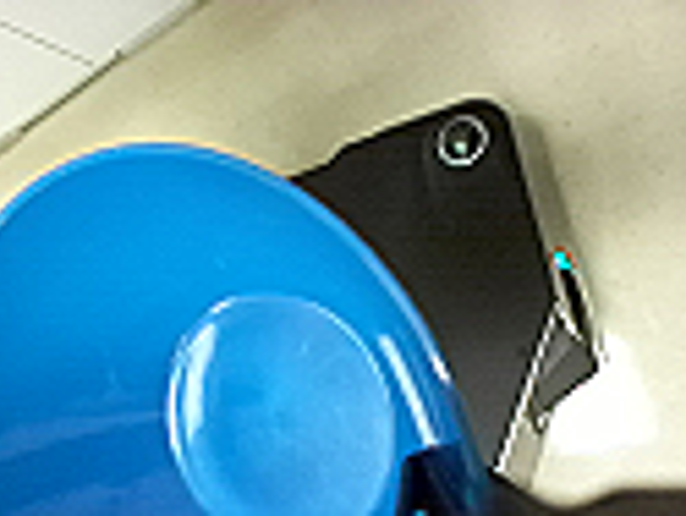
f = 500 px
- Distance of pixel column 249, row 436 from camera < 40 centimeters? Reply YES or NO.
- YES.
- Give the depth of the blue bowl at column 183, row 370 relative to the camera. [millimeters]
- Around 208 millimeters.
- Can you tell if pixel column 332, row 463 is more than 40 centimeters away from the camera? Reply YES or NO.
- NO.
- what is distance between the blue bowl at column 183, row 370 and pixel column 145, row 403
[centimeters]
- My estimate is 2.0 centimeters.
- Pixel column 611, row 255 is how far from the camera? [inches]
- Roughly 28.1 inches from the viewpoint.
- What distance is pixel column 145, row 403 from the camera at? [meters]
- Close to 0.206 meters.
